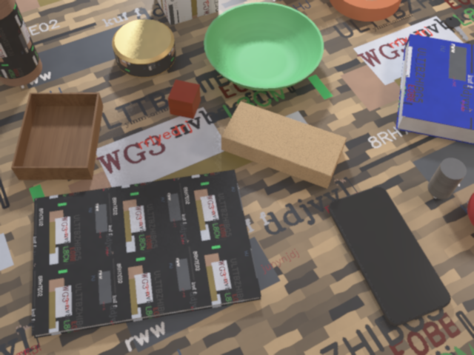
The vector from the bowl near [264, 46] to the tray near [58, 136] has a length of 31.2 cm.
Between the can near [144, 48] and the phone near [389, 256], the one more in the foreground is the phone.
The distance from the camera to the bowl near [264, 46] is 76.4 cm.
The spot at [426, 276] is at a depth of 57.9 cm.
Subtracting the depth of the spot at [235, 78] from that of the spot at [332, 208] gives -10.0 cm.
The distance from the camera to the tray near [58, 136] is 67.6 cm.
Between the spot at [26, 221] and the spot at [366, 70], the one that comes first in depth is the spot at [26, 221].
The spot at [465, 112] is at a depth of 67.5 cm.
